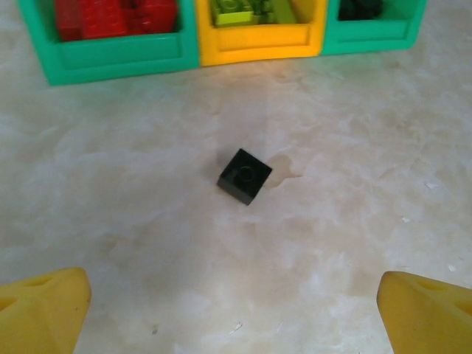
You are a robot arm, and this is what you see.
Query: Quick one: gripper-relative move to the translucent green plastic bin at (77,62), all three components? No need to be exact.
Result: Left 12 centimeters / up 6 centimeters / forward 16 centimeters.
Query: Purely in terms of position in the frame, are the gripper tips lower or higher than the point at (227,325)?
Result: Higher.
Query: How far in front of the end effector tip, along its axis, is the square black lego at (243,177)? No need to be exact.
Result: 13 centimeters.
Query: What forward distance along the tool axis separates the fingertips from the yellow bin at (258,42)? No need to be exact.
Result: 22 centimeters.
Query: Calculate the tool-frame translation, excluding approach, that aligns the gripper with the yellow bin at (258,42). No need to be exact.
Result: Right 2 centimeters / up 7 centimeters.
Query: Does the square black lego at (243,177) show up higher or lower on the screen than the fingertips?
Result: Higher.
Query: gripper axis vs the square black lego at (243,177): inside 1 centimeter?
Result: No.
